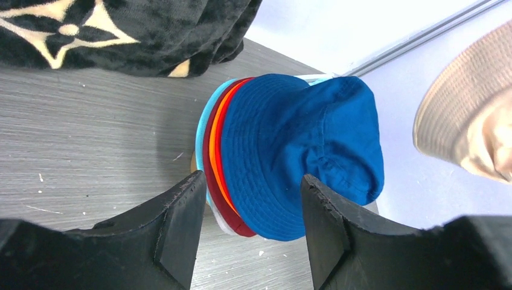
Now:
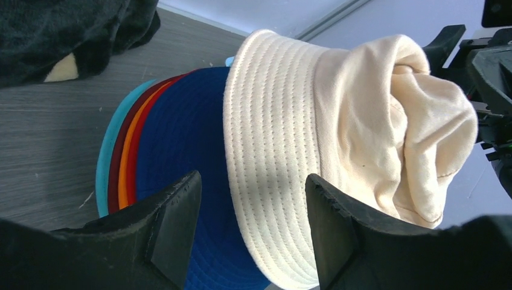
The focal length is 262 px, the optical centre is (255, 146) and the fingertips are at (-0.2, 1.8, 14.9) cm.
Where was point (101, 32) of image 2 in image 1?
[209, 47]
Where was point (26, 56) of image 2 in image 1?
[167, 57]
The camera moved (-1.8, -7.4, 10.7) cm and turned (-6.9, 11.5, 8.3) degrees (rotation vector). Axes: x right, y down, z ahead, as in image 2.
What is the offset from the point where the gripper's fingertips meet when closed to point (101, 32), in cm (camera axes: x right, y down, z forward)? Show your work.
Same point in image 1: (209, 47)
Lens distortion: small, but the point shifts too little to triangulate reliably
Depth by eye: about 28.7 cm
Right of the camera: about -17.1 cm
Down from the camera: about -12.6 cm
From the fingertips = (right, down, depth) - fingertips = (-17.1, -12.6, 28.7) - (-0.2, 1.8, 14.9) = (-16.9, -14.4, 13.8) cm
Is that point where the fingertips would close? no
